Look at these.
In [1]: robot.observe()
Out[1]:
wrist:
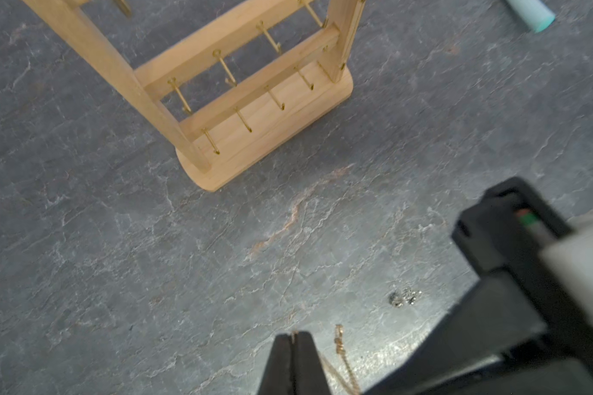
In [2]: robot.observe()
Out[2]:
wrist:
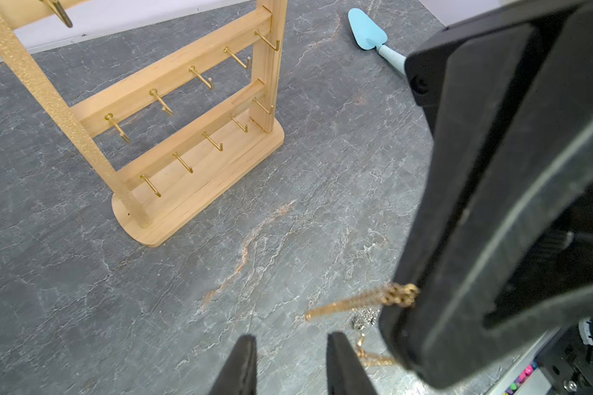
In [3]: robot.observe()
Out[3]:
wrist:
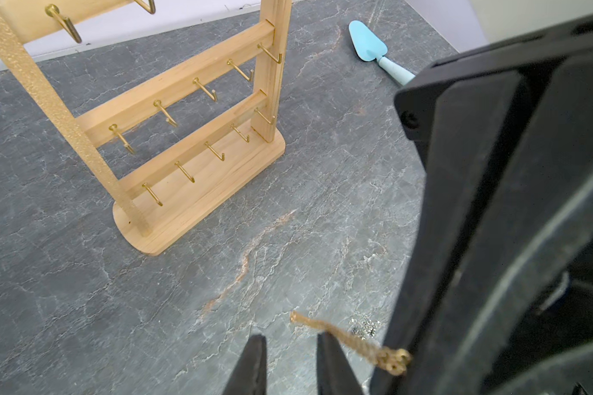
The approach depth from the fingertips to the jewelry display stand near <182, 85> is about 206 mm.
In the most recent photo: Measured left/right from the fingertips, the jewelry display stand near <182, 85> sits 92 mm left.
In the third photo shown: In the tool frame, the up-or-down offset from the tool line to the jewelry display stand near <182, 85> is 46 mm up.
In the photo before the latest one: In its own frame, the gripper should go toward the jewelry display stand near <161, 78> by 105 mm left and 53 mm up.
